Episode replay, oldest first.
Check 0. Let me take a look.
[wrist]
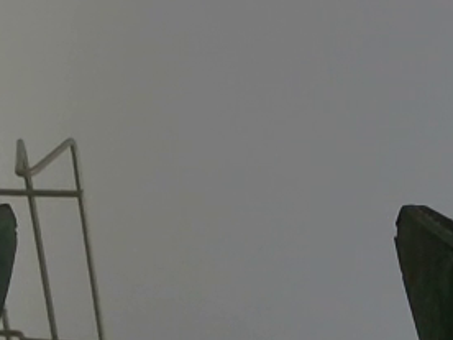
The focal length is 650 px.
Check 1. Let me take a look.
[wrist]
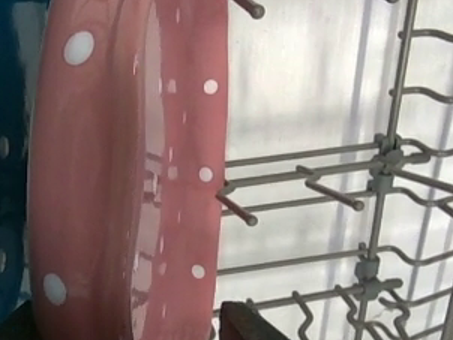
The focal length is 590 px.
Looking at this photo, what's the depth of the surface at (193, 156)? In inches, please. approximately 10 inches
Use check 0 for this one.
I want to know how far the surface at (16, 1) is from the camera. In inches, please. approximately 23 inches
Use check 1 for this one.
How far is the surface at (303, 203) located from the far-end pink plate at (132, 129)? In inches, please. approximately 10 inches
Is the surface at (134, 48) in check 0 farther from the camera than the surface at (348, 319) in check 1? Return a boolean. true
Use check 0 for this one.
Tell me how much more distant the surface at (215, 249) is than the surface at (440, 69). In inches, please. approximately 4 inches
